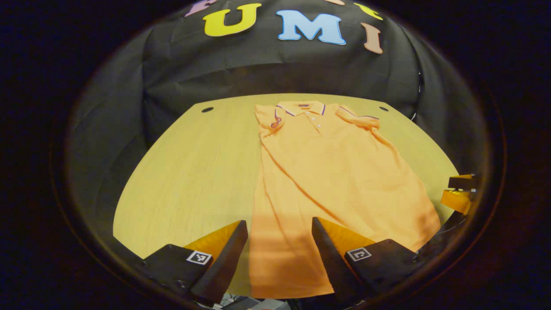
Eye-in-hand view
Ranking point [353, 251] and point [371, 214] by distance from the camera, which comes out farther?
Point [371, 214]
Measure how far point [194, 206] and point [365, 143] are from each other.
~41.4 centimetres
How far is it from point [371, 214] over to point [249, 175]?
~23.2 centimetres
